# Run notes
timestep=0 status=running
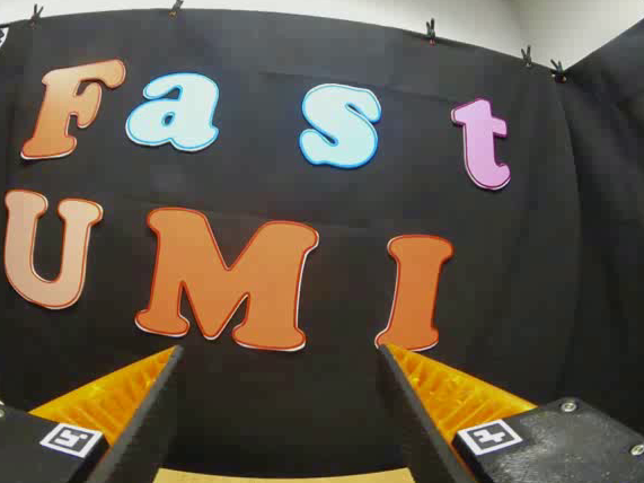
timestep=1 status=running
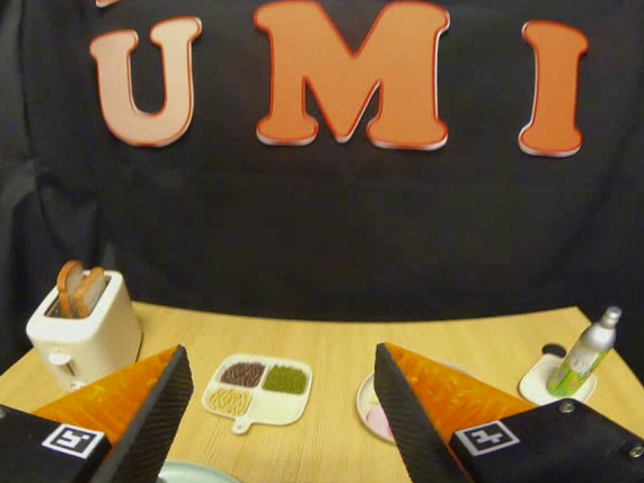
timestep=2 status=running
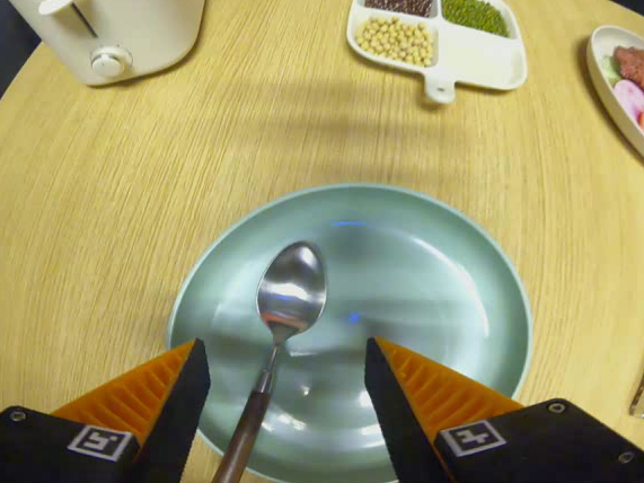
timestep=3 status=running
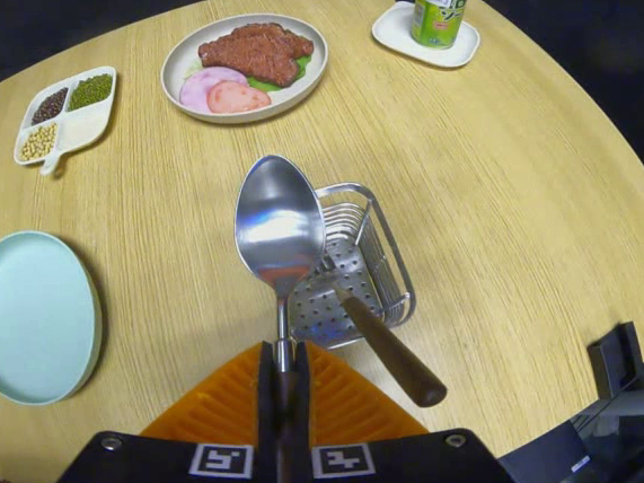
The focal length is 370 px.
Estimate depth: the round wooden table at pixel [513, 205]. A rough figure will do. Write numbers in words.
Thirty-three centimetres
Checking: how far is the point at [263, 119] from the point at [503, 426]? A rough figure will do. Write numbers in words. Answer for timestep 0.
Eighty-two centimetres
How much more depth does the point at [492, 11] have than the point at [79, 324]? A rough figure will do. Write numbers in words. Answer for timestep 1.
Seven centimetres
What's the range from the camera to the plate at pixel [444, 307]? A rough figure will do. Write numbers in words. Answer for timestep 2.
Twenty-three centimetres
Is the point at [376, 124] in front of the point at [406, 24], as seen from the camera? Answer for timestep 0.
Yes
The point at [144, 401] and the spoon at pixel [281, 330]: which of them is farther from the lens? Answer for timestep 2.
The spoon at pixel [281, 330]
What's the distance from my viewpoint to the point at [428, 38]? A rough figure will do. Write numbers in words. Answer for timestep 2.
Twenty-seven centimetres
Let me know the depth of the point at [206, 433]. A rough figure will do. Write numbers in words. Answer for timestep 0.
Seventy centimetres
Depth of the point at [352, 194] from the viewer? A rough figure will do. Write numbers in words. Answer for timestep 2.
Twenty-three centimetres
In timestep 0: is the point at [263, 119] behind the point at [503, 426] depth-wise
Yes
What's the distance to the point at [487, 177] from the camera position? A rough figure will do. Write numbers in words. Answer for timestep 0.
Eighty-four centimetres
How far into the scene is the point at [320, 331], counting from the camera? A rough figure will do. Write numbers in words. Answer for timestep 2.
Twenty-three centimetres
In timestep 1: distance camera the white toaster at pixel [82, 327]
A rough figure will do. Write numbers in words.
Forty-three centimetres
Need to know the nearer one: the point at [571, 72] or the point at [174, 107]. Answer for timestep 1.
The point at [571, 72]
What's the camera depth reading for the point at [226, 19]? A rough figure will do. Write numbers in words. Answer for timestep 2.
Thirty-one centimetres
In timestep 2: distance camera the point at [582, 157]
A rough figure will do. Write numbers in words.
Twenty-six centimetres
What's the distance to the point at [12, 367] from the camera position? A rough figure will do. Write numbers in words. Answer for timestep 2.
Twenty-two centimetres
